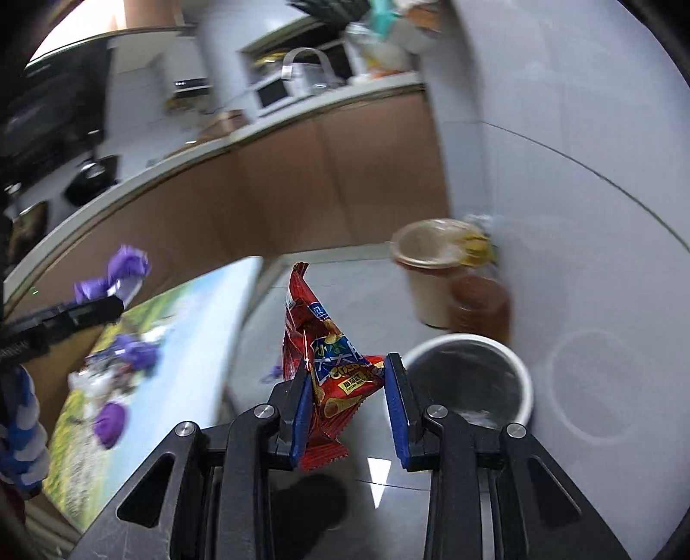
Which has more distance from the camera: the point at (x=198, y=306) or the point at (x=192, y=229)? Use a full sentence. Ranking the point at (x=192, y=229) and the point at (x=198, y=306) by depth, the farther comes out as the point at (x=192, y=229).
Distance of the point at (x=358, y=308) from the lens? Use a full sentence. The camera is separated from the point at (x=358, y=308) by 103.5 cm.
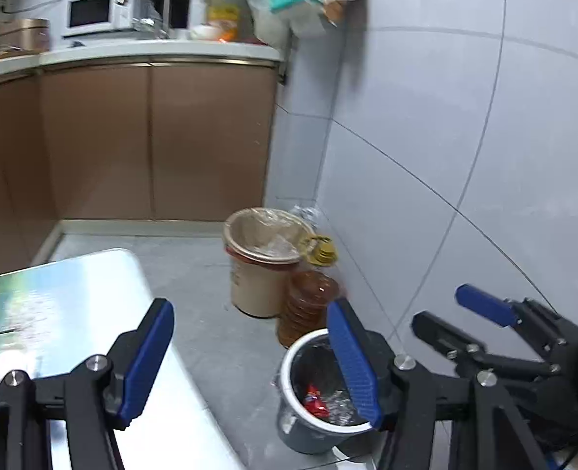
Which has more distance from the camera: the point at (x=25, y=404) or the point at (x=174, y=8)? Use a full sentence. Ranking the point at (x=174, y=8) and the point at (x=25, y=404) by depth, the farther comes out as the point at (x=174, y=8).
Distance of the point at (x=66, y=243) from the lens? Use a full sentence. The camera is separated from the point at (x=66, y=243) by 104.6 cm.
